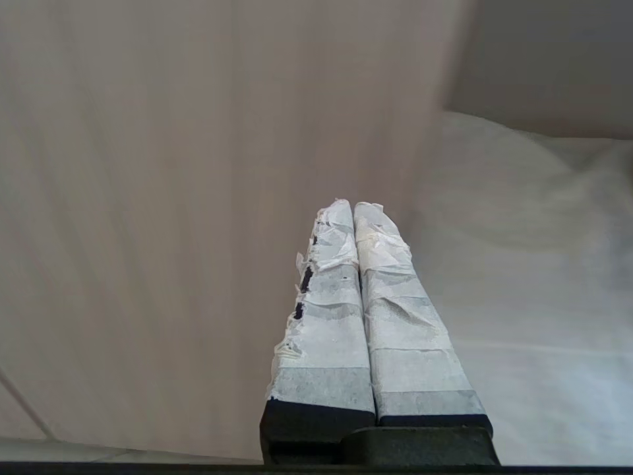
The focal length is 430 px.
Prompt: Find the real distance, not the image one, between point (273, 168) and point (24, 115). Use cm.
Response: 14.9

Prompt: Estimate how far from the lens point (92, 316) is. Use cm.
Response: 38.3

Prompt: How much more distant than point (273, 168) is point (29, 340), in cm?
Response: 15.8

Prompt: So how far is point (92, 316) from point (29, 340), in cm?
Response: 9.7

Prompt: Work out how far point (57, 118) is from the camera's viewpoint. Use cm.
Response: 24.5

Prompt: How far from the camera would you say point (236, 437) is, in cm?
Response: 58.2

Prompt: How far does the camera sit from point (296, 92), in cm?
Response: 22.7

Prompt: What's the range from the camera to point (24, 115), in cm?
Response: 24.5

